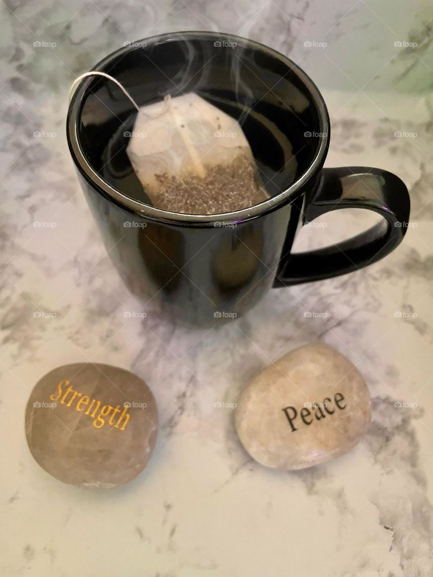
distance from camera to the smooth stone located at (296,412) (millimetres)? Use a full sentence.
In this image, the depth of the smooth stone located at (296,412) is roughly 244 mm.
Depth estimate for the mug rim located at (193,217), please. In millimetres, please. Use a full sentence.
The z-distance from the camera to the mug rim located at (193,217) is 192 mm.
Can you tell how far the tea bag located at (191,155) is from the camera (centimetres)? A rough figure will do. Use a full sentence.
The depth of the tea bag located at (191,155) is 24 cm.
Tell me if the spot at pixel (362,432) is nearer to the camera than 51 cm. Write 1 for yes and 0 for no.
1
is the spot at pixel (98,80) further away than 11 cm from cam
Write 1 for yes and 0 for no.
1
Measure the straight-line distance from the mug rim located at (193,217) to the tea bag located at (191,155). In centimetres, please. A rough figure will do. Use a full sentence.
The estimated distance from the tea bag located at (191,155) to the mug rim located at (193,217) is 6 cm.
